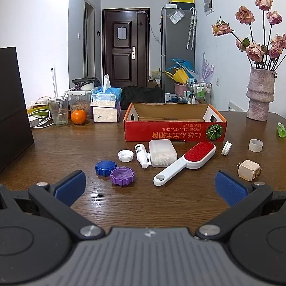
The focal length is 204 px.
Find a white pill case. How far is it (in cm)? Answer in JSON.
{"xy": [162, 152], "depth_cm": 50.2}
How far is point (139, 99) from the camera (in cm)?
213.7
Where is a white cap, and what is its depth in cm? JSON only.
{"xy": [125, 156], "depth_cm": 54.0}
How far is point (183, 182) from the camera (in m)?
0.45
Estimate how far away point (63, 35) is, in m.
2.65
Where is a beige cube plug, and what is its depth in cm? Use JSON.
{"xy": [249, 170], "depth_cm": 43.1}
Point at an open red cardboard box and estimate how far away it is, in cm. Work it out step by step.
Location: (175, 128)
Edges: (123, 122), (227, 123)
Span in the image = √((227 - 123)² + (123 - 122)²) = 104 px
Actual span ≈ 32.9 cm
Depth = focal length · actual span / span in the image = 204 · 32.9 / 104 = 64.5 cm
